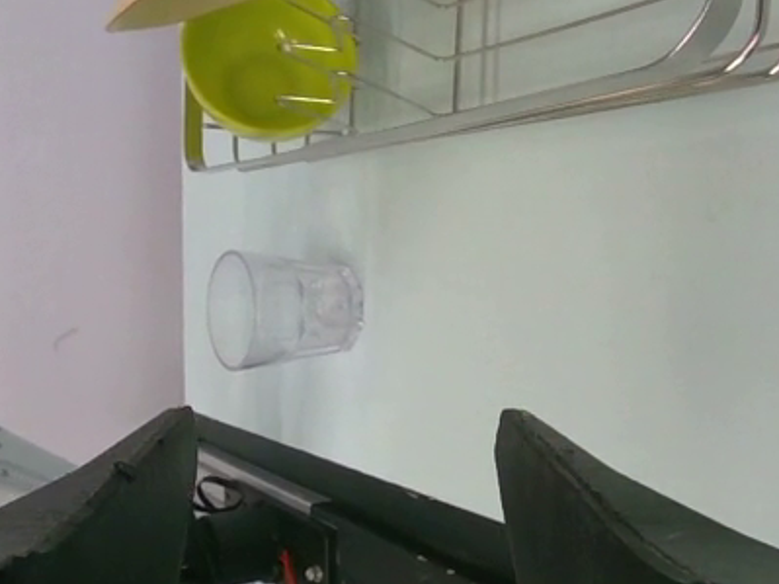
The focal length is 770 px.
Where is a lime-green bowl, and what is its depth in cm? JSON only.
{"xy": [266, 61], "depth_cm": 50.3}
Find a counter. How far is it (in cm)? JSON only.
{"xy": [656, 305], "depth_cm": 34.0}
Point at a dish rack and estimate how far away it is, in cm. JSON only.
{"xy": [735, 12], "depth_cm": 20.3}
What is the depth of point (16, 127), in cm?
82.6
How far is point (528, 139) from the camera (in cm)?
40.3
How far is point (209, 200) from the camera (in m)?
0.78
